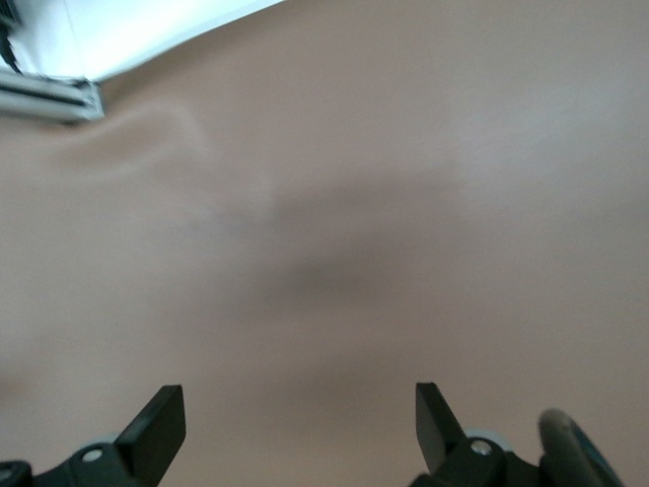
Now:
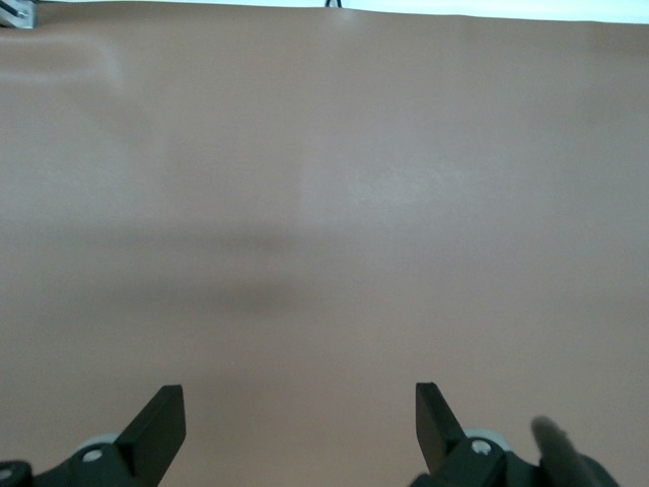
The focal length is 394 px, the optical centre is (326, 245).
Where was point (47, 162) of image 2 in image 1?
[155, 260]
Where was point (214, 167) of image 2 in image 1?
[342, 219]
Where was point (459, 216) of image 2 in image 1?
out of view
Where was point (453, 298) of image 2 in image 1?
out of view
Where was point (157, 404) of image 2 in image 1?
on the gripper
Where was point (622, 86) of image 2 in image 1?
out of view
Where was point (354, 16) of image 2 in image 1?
out of view
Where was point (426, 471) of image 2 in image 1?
on the gripper
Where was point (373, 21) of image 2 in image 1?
out of view
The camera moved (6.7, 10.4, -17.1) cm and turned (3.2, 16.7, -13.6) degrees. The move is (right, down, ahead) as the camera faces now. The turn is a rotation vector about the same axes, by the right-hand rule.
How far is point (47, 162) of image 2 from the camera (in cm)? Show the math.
In image 1: (155, 260)
Lens distortion: small
Corrected for the turn = (155, 260) rotated by (-3.2, -16.7, 13.6) degrees = (-7, 223)
Parallax in y = 223 - 162 = 61 px
Pixels from centre = 223 - 245 = -22 px
Depth = (focal length * move down - pixels from centre * move ahead) / parallax = (394 * 10.4 - (-22) * (-17.1)) / 61 = (4097.6 - 376.2) / 61 = 3721.4 / 61 = 61.0 cm
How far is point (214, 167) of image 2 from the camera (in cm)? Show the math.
In image 1: (342, 219)
Lens distortion: small
Corrected for the turn = (342, 219) rotated by (-3.2, -16.7, 13.6) degrees = (229, 231)
Parallax in y = 231 - 167 = 64 px
Pixels from centre = 231 - 245 = -14 px
Depth = (focal length * move down - pixels from centre * move ahead) / parallax = (394 * 10.4 - (-14) * (-17.1)) / 64 = (4097.6 - 239.4) / 64 = 3858.2 / 64 = 60.3 cm
